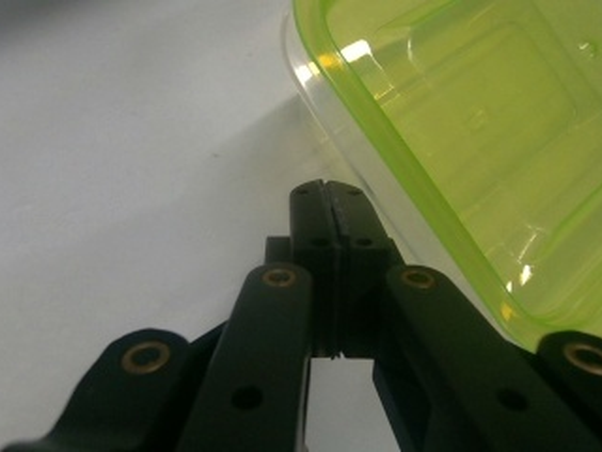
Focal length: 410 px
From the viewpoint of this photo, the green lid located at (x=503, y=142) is 0.153 m away.
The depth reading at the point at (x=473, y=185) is 0.145 m.
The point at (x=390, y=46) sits 0.144 m from the camera.
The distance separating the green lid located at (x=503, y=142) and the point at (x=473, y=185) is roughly 0.024 m.
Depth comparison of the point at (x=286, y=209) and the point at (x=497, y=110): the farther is the point at (x=497, y=110).
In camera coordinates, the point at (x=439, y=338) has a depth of 0.061 m.
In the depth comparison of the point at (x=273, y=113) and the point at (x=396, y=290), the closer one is the point at (x=396, y=290).
